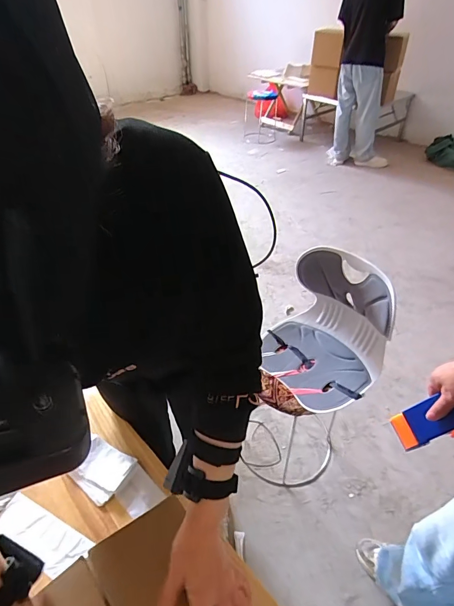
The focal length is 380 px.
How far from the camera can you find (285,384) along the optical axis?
1.095 meters

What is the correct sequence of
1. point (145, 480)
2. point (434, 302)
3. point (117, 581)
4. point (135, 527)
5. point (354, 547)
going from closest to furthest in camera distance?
point (117, 581), point (135, 527), point (145, 480), point (354, 547), point (434, 302)

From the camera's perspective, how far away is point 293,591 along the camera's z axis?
105.5cm

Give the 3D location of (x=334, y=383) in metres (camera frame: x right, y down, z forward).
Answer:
(0.310, 0.232, 1.078)

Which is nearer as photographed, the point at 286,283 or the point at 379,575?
the point at 379,575

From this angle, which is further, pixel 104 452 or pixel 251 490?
pixel 251 490

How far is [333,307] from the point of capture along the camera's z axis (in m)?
1.202

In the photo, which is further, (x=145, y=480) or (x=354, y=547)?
(x=354, y=547)

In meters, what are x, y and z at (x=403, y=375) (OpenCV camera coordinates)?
(0.780, 0.322, 1.662)

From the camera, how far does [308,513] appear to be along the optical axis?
1221 millimetres

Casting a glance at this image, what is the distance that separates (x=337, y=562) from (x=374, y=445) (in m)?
0.427

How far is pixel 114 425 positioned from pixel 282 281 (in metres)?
1.493

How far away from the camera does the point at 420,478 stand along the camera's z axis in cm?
130.2

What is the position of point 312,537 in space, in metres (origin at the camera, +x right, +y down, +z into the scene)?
(0.264, 0.724, 1.157)

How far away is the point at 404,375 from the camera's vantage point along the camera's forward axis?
1660 millimetres

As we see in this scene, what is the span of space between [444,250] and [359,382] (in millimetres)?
1722

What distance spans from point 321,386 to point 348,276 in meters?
0.326

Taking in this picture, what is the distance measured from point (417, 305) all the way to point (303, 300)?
0.594m

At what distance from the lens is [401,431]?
64.7 cm

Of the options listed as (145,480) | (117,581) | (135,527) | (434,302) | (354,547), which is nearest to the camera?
(117,581)

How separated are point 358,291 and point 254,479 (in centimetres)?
73.5

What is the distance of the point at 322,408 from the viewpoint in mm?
1029

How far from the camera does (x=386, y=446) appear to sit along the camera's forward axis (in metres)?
1.386
